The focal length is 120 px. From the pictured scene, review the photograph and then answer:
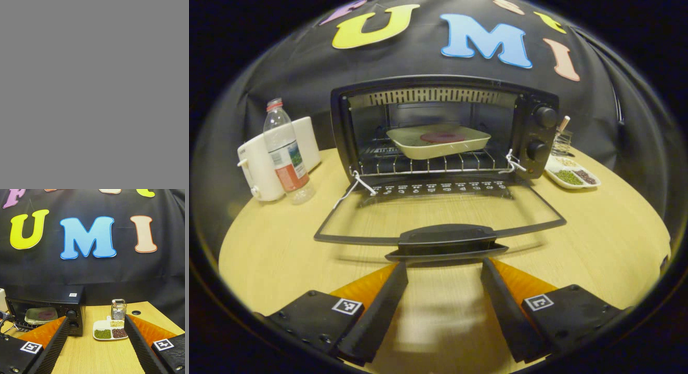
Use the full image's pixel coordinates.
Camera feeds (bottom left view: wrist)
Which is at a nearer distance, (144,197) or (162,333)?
(162,333)

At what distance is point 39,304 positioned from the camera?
0.40 metres

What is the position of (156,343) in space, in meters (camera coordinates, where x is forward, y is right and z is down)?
(0.072, 0.052, 0.060)

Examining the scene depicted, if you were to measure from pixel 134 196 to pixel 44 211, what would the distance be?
0.64m

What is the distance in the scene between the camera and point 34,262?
66.4 cm

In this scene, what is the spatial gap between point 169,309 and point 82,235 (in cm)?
84.4

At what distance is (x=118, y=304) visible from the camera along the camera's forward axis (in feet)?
1.78

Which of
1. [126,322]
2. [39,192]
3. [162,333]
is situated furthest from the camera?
[39,192]

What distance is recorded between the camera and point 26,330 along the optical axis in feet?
1.34

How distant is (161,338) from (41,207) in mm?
908

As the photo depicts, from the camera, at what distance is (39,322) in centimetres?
42.5

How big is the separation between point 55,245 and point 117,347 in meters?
0.67

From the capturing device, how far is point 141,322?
123 millimetres

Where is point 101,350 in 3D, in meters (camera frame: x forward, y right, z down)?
(0.345, 0.030, 0.284)

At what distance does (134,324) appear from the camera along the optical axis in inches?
4.71

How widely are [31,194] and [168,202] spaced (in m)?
1.09

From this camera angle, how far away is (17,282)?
701mm

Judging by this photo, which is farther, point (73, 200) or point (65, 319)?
point (73, 200)

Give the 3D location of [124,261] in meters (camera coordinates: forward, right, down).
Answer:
(0.654, 0.191, -0.129)

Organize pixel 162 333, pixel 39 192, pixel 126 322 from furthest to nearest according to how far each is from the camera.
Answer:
pixel 39 192 > pixel 126 322 > pixel 162 333

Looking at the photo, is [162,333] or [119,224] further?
[119,224]

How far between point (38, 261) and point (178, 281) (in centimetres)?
96.3

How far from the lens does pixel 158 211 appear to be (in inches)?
22.63
